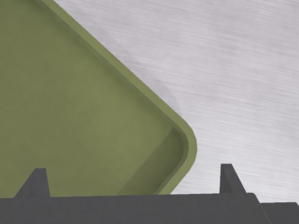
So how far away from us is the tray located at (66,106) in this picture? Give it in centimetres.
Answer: Somewhere near 23.7 centimetres.
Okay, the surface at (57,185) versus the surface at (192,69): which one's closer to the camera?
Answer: The closer one is the surface at (57,185).
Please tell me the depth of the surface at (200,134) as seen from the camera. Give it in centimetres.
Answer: Approximately 25.4 centimetres.
